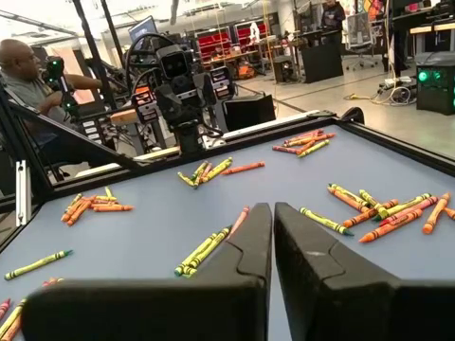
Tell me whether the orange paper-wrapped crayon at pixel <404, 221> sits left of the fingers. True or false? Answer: False.
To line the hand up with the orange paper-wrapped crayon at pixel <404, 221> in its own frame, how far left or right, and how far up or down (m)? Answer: Right: 0.180 metres / down: 0.129 metres.
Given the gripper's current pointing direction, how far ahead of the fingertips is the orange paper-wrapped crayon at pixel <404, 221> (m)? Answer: About 0.223 metres.
